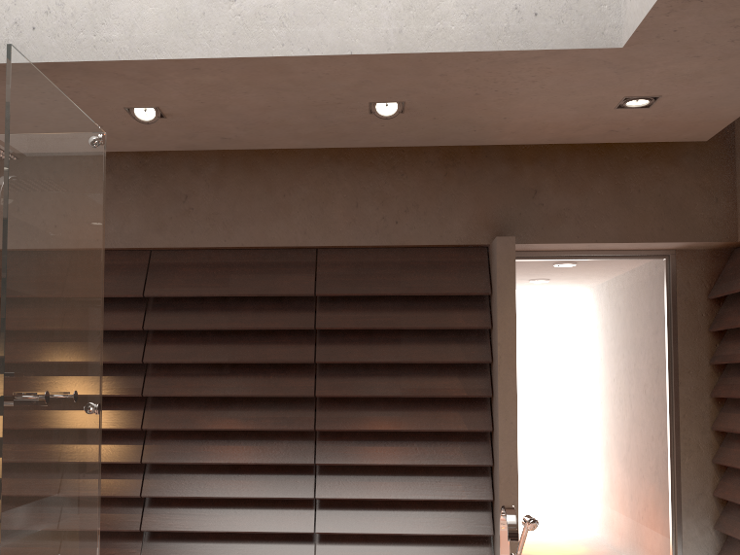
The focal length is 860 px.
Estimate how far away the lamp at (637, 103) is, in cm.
395.9
